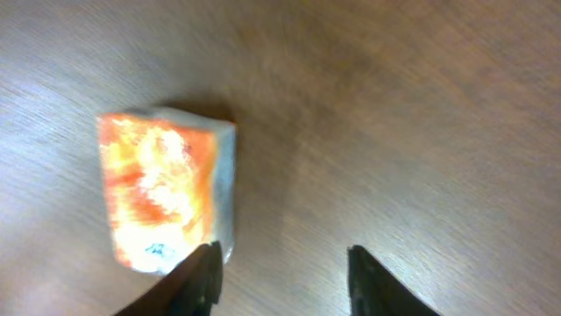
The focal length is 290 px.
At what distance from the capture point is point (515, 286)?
5.03 inches

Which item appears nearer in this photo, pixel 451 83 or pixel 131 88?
pixel 451 83

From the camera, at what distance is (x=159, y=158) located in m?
0.107

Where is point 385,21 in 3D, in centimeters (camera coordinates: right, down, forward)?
(3.9, -5.0, 10.4)

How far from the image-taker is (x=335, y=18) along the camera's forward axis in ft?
0.349

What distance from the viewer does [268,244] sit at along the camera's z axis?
145 mm

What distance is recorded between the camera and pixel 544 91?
0.102 m

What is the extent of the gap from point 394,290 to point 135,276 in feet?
0.525

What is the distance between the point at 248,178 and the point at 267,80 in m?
0.046

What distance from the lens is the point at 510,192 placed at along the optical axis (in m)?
0.115

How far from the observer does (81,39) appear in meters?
0.128

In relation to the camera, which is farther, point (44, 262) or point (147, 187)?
point (44, 262)

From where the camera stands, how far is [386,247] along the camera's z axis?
13.3 centimetres

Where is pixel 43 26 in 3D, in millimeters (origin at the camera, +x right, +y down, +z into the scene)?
(-107, -60, 129)

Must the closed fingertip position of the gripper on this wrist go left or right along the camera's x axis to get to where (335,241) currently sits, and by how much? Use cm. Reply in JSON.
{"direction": "right", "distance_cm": 2.8}

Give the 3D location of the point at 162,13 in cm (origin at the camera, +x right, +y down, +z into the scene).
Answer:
(-4.8, -6.0, 11.8)

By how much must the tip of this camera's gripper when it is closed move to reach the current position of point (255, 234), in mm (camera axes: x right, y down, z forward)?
(-11, 5, 50)

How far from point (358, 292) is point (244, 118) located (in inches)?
3.19

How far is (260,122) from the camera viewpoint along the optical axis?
4.91 inches

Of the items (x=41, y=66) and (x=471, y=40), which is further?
(x=41, y=66)

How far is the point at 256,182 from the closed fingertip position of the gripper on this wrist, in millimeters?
47

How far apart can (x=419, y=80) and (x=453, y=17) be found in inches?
0.91

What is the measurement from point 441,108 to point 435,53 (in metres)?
0.021

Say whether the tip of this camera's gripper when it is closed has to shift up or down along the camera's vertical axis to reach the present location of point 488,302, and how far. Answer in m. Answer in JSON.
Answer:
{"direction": "down", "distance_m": 0.034}

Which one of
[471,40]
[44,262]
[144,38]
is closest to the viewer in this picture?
[471,40]

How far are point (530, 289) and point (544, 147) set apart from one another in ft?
0.219

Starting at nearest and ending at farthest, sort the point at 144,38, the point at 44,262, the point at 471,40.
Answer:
the point at 471,40 < the point at 144,38 < the point at 44,262
